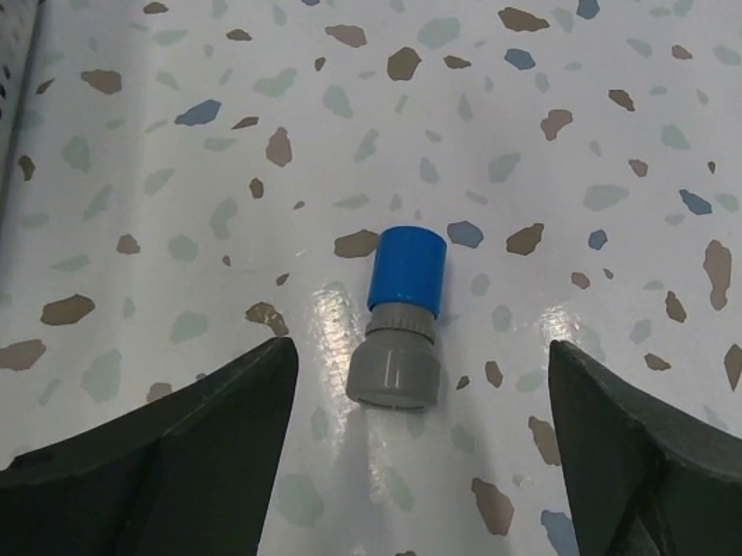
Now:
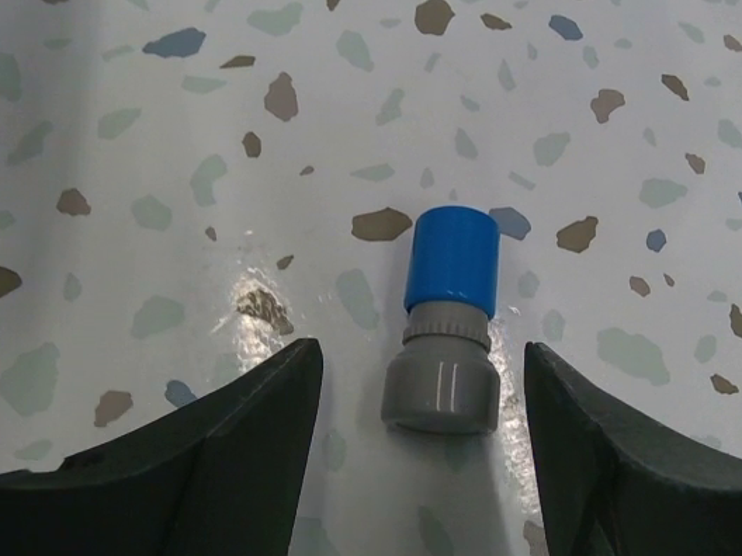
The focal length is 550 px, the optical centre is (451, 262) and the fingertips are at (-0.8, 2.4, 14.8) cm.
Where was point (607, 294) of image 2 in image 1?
[551, 288]
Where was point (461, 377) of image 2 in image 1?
[406, 362]
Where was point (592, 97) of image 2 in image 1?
[542, 118]
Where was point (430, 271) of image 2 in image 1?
[386, 279]
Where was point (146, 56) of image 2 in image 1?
[177, 126]
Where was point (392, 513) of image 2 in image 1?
[364, 470]
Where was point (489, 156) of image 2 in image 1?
[449, 179]
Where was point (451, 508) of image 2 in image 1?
[411, 467]
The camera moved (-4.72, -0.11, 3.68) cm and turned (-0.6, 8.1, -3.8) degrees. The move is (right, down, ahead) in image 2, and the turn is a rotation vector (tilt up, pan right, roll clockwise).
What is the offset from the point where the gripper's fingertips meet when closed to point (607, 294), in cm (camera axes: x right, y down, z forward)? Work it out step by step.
Same point in image 1: (551, 288)
Lens distortion: small
With the camera's turn undone = (551, 288) rotated by (0.6, -8.1, 3.8) degrees = (470, 286)
Disparity in x = 470 - 607 = -137 px
Pixels from centre = 470 - 451 = 19 px
Depth = (focal length * move right - pixels from centre * move ahead) / disparity = (550 * (-4.72) - 19 * 3.68) / (-137) = (-2596 - 69.92) / (-137) = -2665.92 / (-137) = 19.5 cm
Right of the camera = (x - centre x) * depth / focal length = (607 - 451) * 19.5 / 550 = 5.5 cm
Down from the camera = (y - centre y) * depth / focal length = (294 - 262) * 19.5 / 550 = 1.1 cm
Offset = (right, down, depth) - fingertips = (5.5, 1.1, 19.5) - (-0.8, 2.4, 14.8) = (6.3, -1.3, 4.7) cm
Would the fingertips close on that exact spot? no
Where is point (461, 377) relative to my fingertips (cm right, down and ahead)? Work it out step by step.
Same point in image 1: (406, 362)
Lens distortion: small
With the camera's turn undone = (406, 362) rotated by (0.6, -8.1, 3.8) degrees = (320, 352)
Disparity in x = 320 - 461 = -141 px
Pixels from centre = 320 - 451 = -131 px
Depth = (focal length * move right - pixels from centre * move ahead) / disparity = (550 * (-4.72) - (-131) * 3.68) / (-141) = (-2596 - (-482.08)) / (-141) = -2113.92 / (-141) = 15.0 cm
Right of the camera = (x - centre x) * depth / focal length = (461 - 451) * 15.0 / 550 = 0.3 cm
Down from the camera = (y - centre y) * depth / focal length = (377 - 262) * 15.0 / 550 = 3.1 cm
Offset = (right, down, depth) - fingertips = (0.3, 3.1, 15.0) - (-0.8, 2.4, 14.8) = (1.1, 0.7, 0.2) cm
Would the fingertips close on that exact spot? yes
